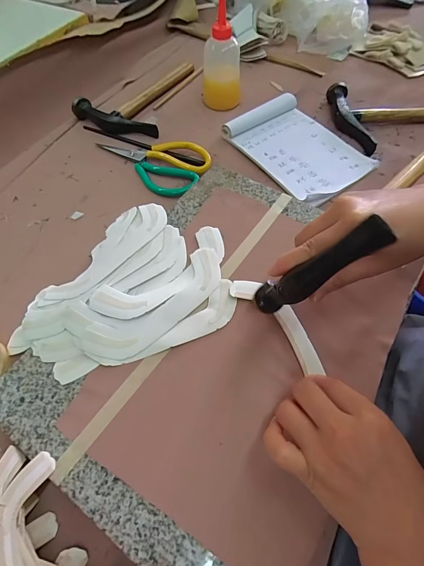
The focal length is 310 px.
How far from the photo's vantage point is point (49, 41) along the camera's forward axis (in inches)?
19.93

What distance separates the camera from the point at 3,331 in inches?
13.94

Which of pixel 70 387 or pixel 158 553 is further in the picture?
pixel 70 387

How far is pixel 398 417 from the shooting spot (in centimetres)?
27.3

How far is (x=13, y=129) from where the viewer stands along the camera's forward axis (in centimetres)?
48.7

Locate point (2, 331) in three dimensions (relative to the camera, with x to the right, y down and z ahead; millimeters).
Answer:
(-236, 54, 355)

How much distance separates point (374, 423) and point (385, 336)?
126 millimetres

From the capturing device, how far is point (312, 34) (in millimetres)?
649

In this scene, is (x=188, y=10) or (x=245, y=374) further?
(x=188, y=10)

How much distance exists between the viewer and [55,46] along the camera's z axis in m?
0.512

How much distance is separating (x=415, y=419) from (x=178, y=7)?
0.893 metres

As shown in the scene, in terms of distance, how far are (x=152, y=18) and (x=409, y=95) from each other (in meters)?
0.538

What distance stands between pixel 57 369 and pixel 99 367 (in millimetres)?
42

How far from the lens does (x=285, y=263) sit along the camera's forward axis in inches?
10.12

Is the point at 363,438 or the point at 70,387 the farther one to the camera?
the point at 70,387

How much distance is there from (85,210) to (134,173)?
94mm

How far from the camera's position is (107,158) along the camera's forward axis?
1.624 feet

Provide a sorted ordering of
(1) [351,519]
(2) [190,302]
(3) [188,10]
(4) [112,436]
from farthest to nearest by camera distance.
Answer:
(3) [188,10] > (2) [190,302] > (4) [112,436] > (1) [351,519]

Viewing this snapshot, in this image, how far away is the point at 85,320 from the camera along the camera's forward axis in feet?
1.008

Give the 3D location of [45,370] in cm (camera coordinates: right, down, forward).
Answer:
(-16.2, 8.5, 30.6)

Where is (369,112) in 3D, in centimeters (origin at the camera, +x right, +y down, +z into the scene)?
(25.6, -27.8, 51.0)

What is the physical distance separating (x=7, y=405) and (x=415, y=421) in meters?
0.361

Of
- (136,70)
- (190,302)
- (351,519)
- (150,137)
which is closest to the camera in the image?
(351,519)
